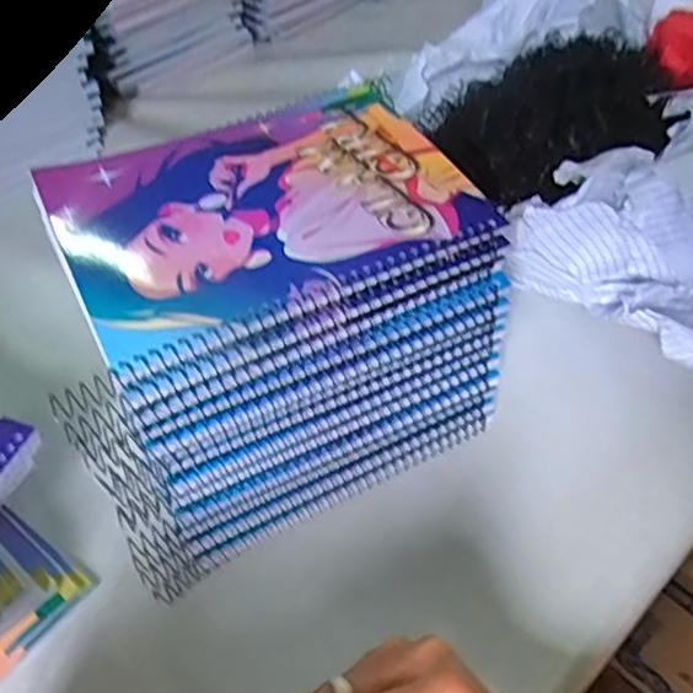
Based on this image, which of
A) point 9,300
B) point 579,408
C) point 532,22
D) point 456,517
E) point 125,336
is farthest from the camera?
point 532,22

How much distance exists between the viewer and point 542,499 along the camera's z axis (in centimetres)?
42.0

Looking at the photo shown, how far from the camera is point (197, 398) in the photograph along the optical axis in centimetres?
31.9

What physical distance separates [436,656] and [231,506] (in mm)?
159

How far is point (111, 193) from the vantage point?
36.3 centimetres

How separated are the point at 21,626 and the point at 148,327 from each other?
17.5 centimetres

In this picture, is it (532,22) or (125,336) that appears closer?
(125,336)

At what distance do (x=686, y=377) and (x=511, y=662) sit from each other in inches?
8.00

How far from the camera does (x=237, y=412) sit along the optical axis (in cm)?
33.6

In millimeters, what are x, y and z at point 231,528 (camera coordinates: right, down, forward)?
(-60, 96, 380)

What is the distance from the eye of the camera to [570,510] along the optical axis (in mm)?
415

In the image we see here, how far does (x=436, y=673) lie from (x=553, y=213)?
1.000 ft

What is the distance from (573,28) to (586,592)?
447 millimetres

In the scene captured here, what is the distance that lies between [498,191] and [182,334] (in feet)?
1.006

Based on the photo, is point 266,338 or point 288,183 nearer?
point 266,338

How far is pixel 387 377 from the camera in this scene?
37.7 cm

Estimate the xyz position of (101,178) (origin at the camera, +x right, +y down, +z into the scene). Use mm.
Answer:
(-126, -86, 371)

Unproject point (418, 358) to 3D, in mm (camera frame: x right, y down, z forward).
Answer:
(37, 6, 377)

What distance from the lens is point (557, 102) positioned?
0.521m

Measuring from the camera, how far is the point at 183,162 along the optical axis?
0.382 meters

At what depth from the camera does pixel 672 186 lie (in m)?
0.424

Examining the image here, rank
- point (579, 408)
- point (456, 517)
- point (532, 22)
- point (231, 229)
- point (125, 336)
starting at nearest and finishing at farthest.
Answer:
point (125, 336)
point (231, 229)
point (456, 517)
point (579, 408)
point (532, 22)

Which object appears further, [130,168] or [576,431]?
[576,431]
